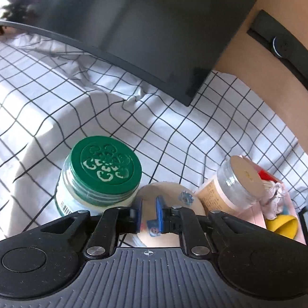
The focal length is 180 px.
By my estimate, pixel (190,181) is 31.0 cm from the camera.
Measured from the camera, the black screen located at (123,35) is 27.6 cm away.
Of the two, pixel (1,127) and pixel (33,92), the one nearest the camera is pixel (1,127).
Seen from the camera, pixel (20,139) lies at a depth of 18.7 cm.
The distance between the lens and pixel (12,91) is 19.8 cm.
Seen from the camera, pixel (162,149) lies further off than pixel (61,133) by about 11.5 cm.
Going straight from the black screen located at (123,35) to pixel (33,92) covers 19.2 cm.
